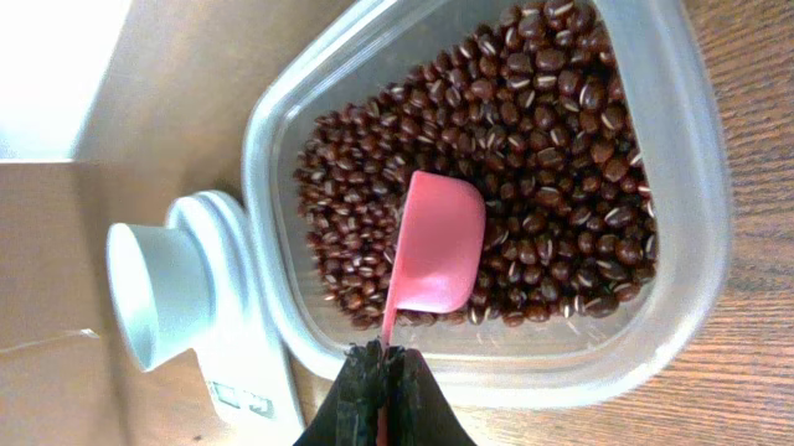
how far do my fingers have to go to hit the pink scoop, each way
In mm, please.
14 mm to the right; 23 mm up; 31 mm forward
